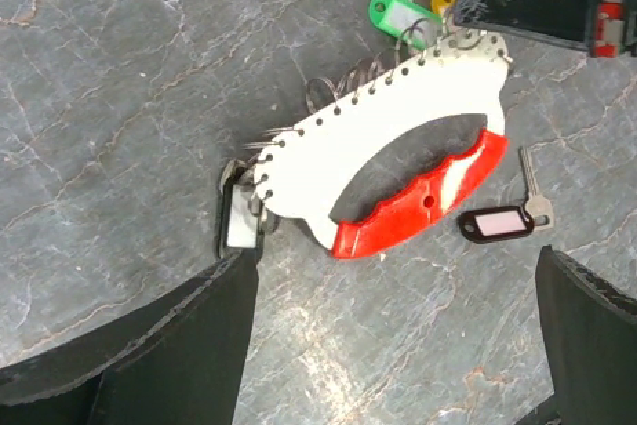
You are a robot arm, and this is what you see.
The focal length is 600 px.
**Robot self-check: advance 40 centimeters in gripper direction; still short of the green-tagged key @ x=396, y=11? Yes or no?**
No

